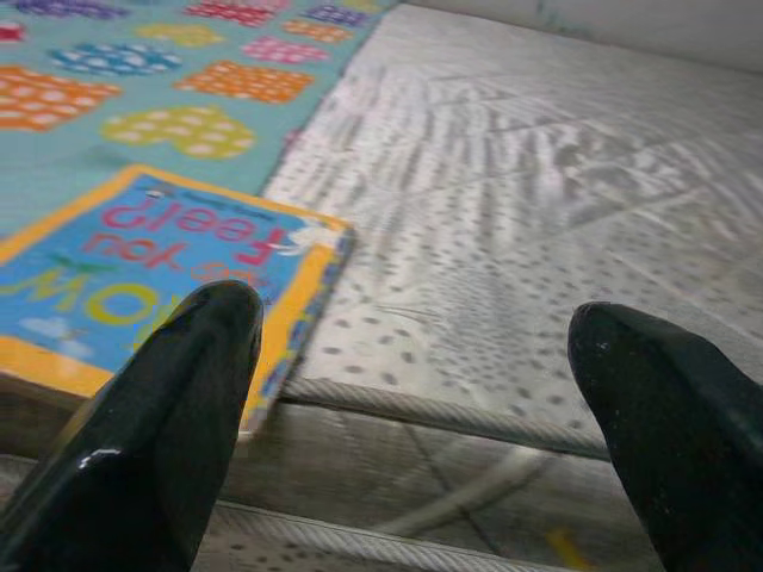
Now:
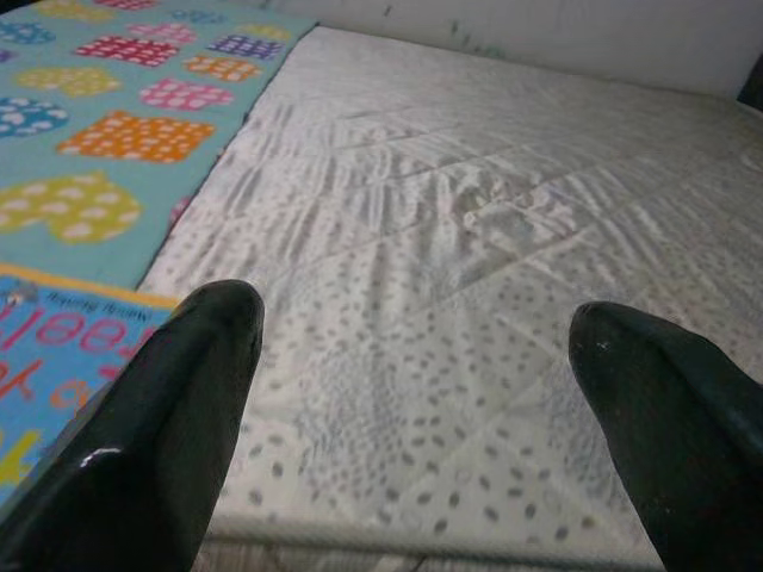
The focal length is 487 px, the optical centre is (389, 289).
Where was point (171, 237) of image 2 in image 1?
[283, 162]
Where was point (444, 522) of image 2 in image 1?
[579, 423]
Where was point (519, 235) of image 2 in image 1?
[625, 189]
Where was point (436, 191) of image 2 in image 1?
[536, 145]
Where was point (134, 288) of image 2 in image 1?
[256, 196]
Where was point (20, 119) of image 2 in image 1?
[140, 62]
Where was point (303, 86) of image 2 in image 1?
[394, 51]
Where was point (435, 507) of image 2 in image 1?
[568, 408]
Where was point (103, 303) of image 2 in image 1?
[231, 204]
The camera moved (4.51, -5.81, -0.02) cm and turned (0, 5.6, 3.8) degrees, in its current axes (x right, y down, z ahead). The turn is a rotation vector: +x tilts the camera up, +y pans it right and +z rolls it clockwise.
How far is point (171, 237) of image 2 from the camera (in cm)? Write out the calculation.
In image 1: (283, 162)
Lens distortion: small
Corrected for the turn = (283, 162) rotated by (0, -5.6, -3.8) degrees = (223, 168)
Shift in y = 168 - 237 = -69 px
Pixels from centre = 168 - 289 = -121 px
Depth = (focal length · move down - pixels from centre · move ahead) / shift = (487 · (-5.81) - (-121) · (-0.02)) / (-69) = (-2829.47 - 2.42) / (-69) = -2831.89 / (-69) = 41.0 cm
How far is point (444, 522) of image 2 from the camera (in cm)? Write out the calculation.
In image 1: (579, 423)
Lens distortion: small
Corrected for the turn = (579, 423) rotated by (0, -5.6, -3.8) degrees = (534, 408)
Shift in y = 408 - 522 = -114 px
Pixels from centre = 408 - 289 = 119 px
Depth = (focal length · move down - pixels from centre · move ahead) / shift = (487 · (-5.81) - 119 · (-0.02)) / (-114) = (-2829.47 - (-2.38)) / (-114) = -2827.09 / (-114) = 24.8 cm
